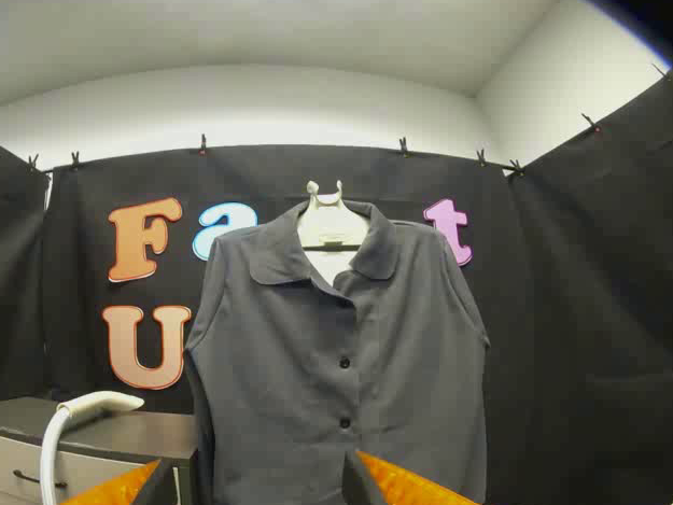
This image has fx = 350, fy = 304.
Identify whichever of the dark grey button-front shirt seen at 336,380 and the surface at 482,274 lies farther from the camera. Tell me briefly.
The surface at 482,274.
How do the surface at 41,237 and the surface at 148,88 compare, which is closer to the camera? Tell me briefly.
I'd say the surface at 41,237.
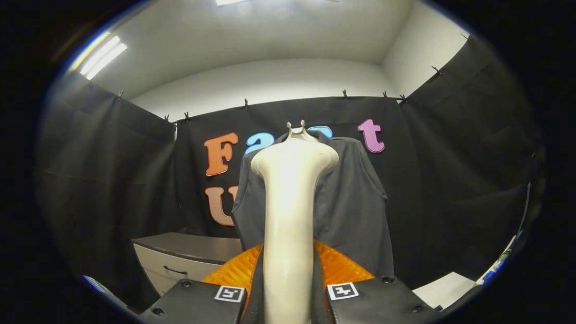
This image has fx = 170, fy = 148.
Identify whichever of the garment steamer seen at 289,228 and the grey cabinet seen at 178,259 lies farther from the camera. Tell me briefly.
The grey cabinet.
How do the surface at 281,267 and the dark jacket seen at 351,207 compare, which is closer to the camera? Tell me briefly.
I'd say the surface at 281,267.
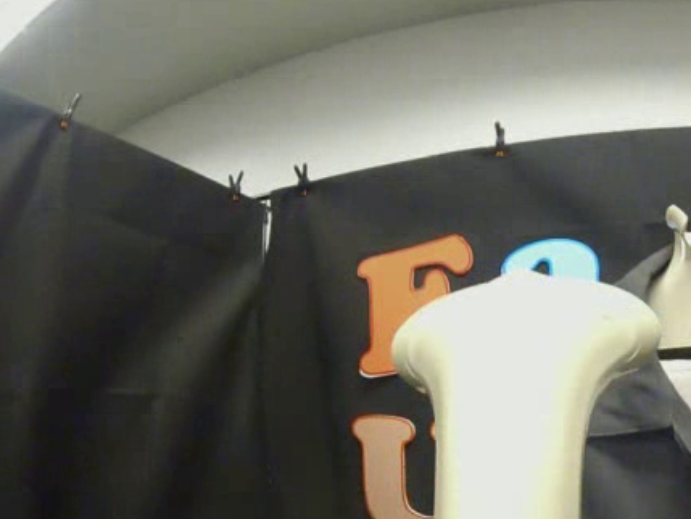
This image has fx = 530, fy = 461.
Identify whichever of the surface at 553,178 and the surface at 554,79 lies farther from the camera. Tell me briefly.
The surface at 554,79.
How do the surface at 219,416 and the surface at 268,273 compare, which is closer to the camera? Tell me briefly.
I'd say the surface at 219,416.
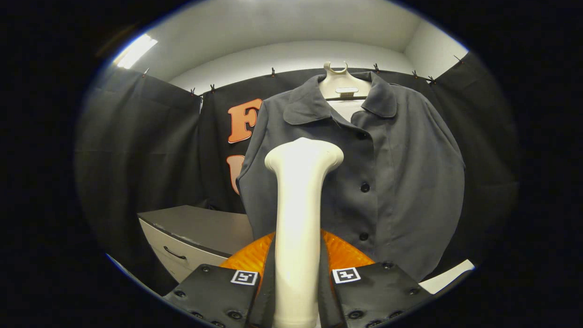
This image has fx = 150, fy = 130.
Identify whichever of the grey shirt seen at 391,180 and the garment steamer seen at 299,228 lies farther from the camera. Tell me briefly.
The grey shirt.
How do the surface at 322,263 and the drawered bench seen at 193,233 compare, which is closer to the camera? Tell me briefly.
I'd say the surface at 322,263.
